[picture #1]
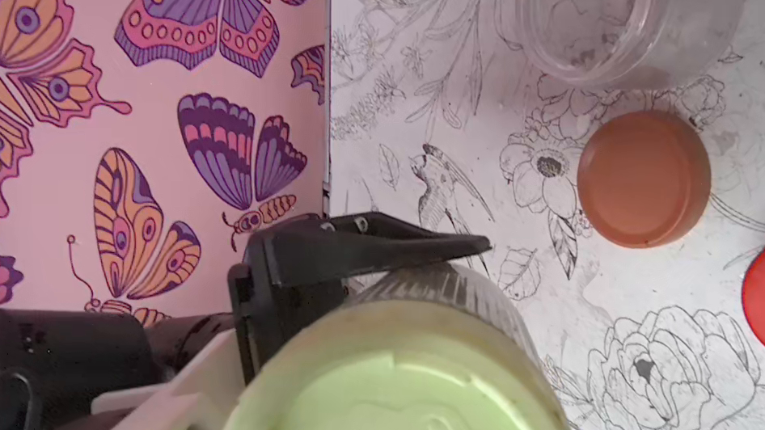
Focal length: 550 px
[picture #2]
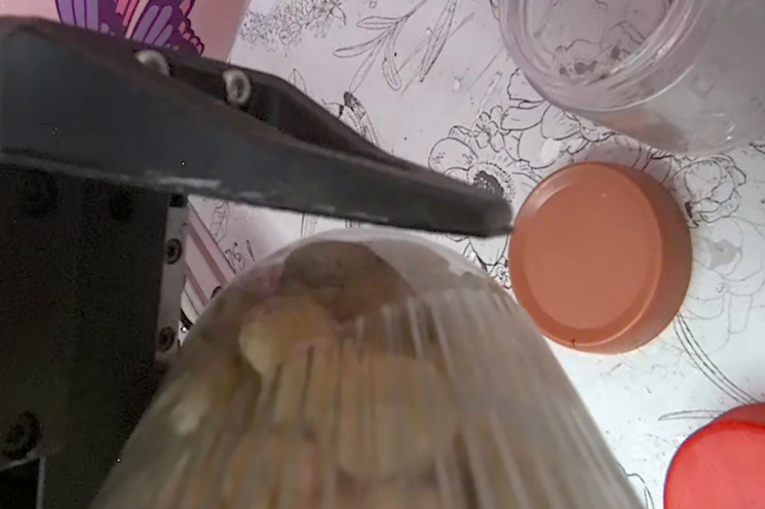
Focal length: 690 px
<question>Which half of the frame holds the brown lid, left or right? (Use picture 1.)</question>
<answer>right</answer>
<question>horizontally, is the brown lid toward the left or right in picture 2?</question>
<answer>right</answer>
